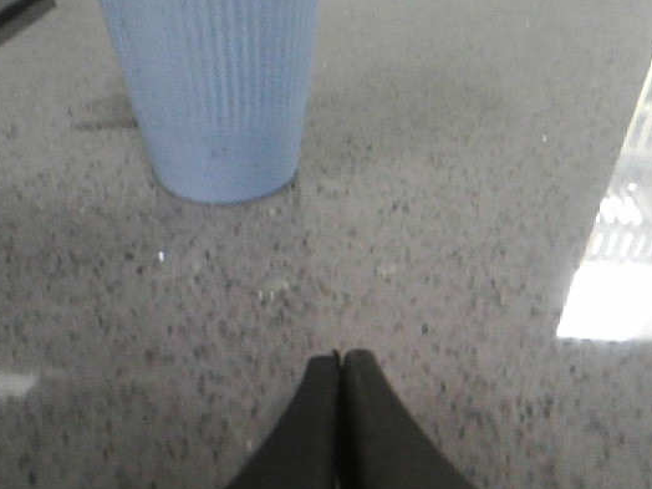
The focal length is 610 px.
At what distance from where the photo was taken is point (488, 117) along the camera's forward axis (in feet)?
0.98

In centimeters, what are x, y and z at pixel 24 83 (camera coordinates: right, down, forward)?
(-15.0, -8.0, 30.9)

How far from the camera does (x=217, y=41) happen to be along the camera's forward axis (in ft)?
0.60

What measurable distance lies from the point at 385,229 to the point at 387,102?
0.362ft

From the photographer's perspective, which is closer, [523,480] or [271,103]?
[523,480]

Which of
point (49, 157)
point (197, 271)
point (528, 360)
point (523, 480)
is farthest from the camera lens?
point (49, 157)

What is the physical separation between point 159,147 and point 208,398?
0.10 metres

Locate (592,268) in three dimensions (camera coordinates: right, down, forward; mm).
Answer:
(92, 8, 207)

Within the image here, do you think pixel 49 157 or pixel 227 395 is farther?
pixel 49 157

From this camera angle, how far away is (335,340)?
0.18 m

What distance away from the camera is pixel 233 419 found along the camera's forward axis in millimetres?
156

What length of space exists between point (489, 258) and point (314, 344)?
2.87 inches

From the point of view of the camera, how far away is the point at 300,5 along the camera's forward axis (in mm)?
190

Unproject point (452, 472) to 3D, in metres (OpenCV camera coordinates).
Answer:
(0.016, 0.028, 0.075)

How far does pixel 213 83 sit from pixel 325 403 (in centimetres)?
12.9

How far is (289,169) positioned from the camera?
23.9cm

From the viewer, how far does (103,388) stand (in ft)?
0.53

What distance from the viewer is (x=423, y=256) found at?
209 mm

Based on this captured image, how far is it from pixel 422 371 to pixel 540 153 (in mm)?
144

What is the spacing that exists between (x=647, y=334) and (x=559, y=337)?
0.091 feet

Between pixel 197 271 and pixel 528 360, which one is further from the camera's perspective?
pixel 197 271

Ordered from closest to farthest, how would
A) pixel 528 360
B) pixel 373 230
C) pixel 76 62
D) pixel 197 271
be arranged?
pixel 528 360 < pixel 197 271 < pixel 373 230 < pixel 76 62

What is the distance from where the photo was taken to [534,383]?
6.57 inches
